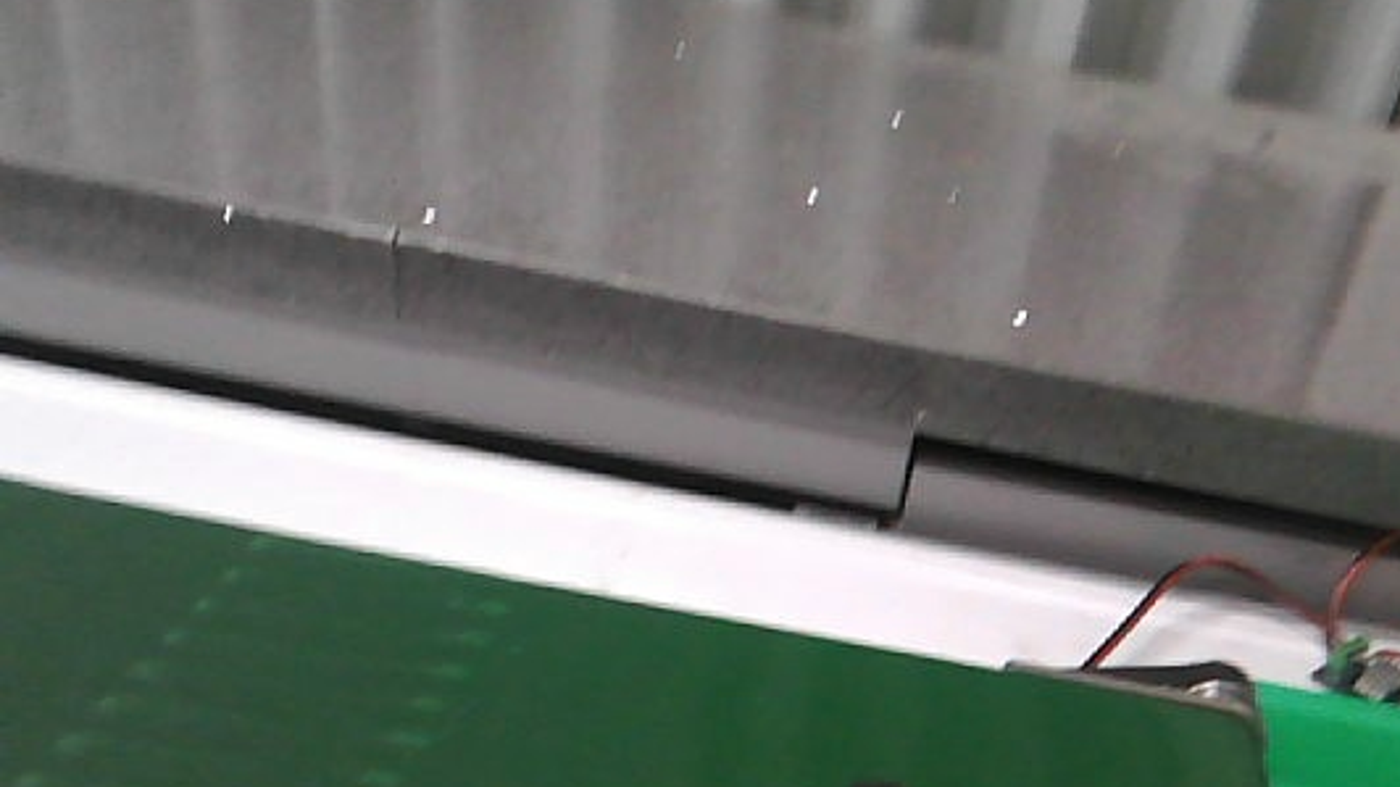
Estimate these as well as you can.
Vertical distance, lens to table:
29.5 centimeters
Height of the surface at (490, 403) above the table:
2.8 centimeters
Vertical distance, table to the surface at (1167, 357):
9.1 centimeters
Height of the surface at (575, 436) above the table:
1.8 centimeters
